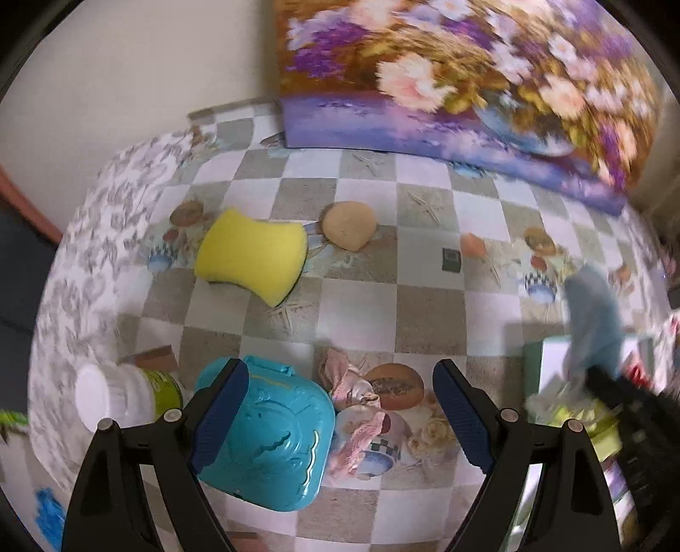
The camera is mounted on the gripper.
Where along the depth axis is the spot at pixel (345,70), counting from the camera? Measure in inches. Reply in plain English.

From where the picture was taken, the spot at pixel (345,70) is about 8.2 inches away.

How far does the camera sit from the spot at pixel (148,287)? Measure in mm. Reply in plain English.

The range from the camera to the spot at pixel (148,287) is 240 millimeters.

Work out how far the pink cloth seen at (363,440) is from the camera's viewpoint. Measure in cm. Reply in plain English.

The depth of the pink cloth seen at (363,440) is 13.6 centimeters.

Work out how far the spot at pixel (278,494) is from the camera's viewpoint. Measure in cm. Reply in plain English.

From the viewpoint of this photo, the spot at pixel (278,494) is 10.3 centimeters away.

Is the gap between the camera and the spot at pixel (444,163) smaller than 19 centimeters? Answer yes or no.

no

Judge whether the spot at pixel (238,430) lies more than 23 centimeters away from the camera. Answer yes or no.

no

